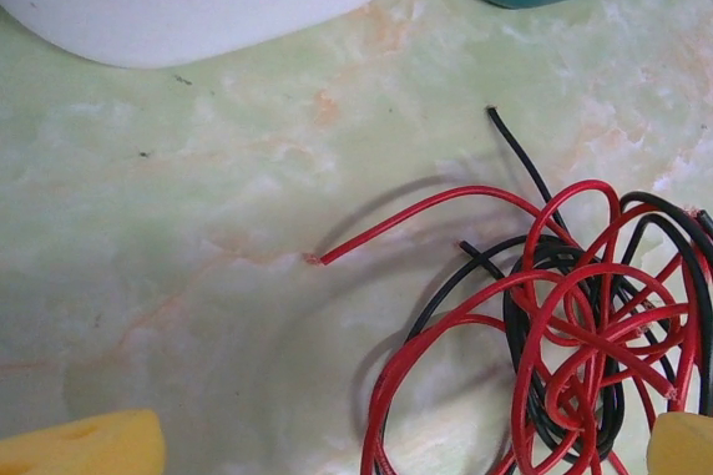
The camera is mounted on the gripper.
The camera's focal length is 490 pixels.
The forward distance from the fingertips along the tool axis to the white plastic tub located at (133, 10) is 6.4 centimetres.
Relative to where the gripper currently aims, the white plastic tub located at (133, 10) lies 6.8 centimetres left and 6.6 centimetres up.
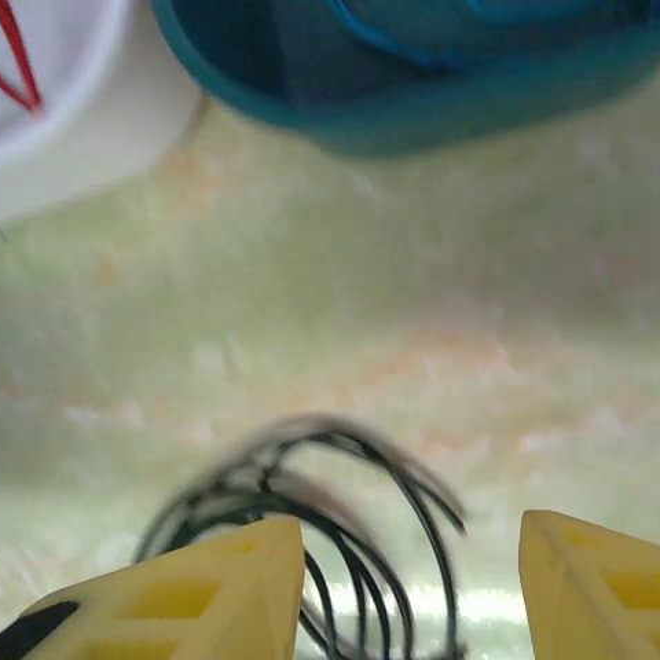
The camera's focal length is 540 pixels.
The forward distance from the fingertips along the tool axis to the teal bin located at (264, 69) is 13.4 centimetres.
Relative to where the gripper currently aims, the teal bin located at (264, 69) lies 4.9 centimetres left and 7.7 centimetres up.
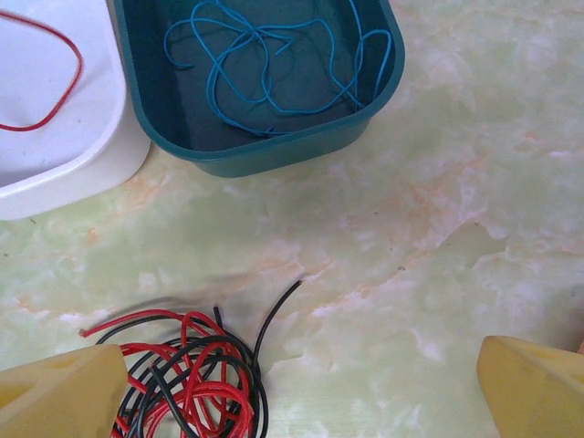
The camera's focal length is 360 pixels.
The forward distance from the fingertips along the tool axis to the teal bin located at (175, 114) is 20.2 centimetres.
Relative to where the gripper currently aims, the teal bin located at (175, 114) lies 9.0 centimetres left and 3.3 centimetres up.
